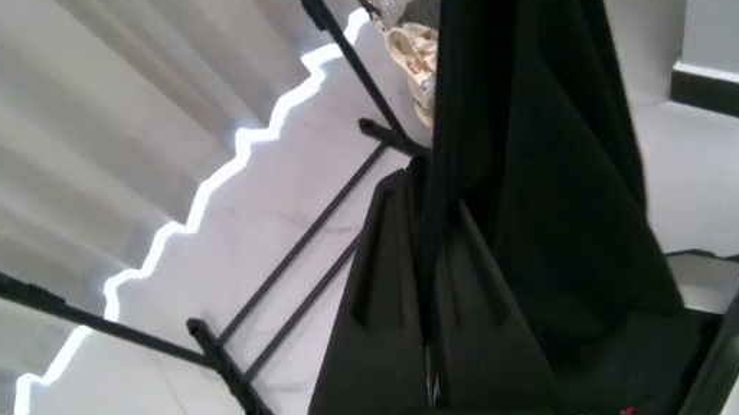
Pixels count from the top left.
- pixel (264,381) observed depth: 42.5 in
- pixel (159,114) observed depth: 51.4 in
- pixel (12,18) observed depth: 39.7 in
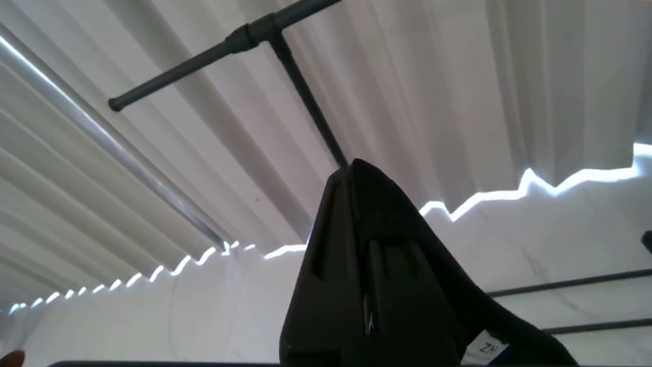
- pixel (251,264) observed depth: 69.2 in
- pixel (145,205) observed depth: 65.4 in
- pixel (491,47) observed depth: 39.2 in
